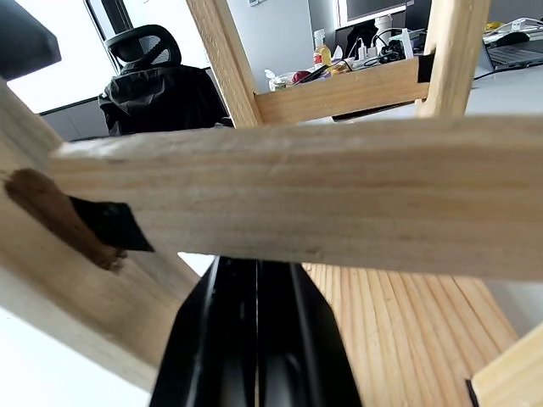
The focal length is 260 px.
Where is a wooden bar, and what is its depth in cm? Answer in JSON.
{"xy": [408, 195], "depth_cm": 4.6}
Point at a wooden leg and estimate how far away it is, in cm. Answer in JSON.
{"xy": [456, 20], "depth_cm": 13.7}
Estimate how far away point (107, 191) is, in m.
0.067
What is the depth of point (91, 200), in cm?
7.0
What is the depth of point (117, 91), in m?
0.910
